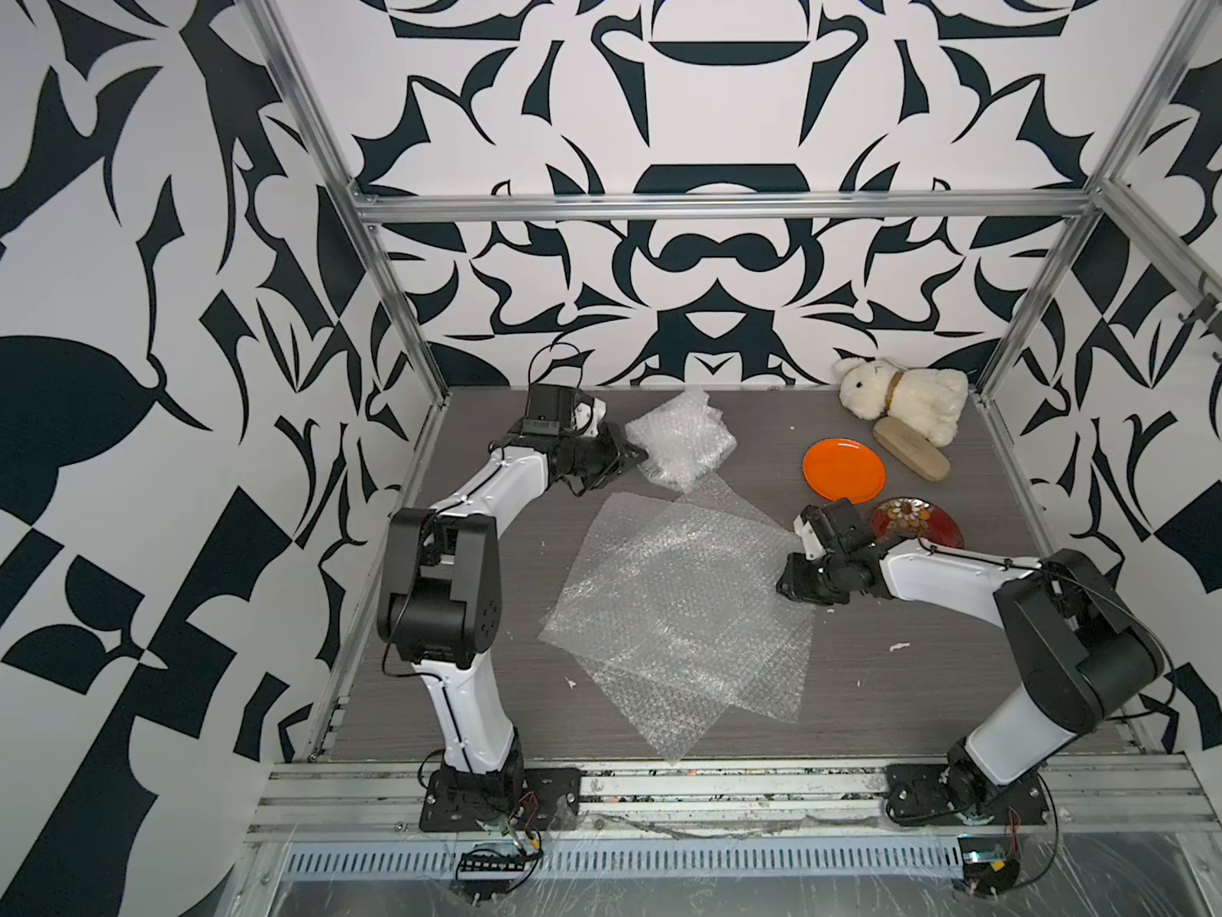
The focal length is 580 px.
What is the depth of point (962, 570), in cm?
57.5
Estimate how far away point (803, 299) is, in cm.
111.5
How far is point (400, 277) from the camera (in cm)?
105.9
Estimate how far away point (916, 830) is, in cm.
73.4
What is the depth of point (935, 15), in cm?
76.0
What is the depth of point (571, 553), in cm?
97.4
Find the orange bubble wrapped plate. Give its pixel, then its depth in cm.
(845, 471), 108.8 cm
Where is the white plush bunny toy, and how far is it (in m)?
(929, 401), 1.093 m
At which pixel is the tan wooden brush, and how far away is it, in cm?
(913, 450), 109.2 cm
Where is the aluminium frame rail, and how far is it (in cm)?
(829, 199), 96.3 cm
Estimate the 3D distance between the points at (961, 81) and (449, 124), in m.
0.741
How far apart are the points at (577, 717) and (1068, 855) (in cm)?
65.5
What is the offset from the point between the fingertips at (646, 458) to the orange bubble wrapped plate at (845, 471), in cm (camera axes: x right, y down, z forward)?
36.3, 2.7, 14.4
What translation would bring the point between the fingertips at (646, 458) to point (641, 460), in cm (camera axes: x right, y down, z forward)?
-0.7, 0.3, -2.5
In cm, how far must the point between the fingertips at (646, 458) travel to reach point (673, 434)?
6.0
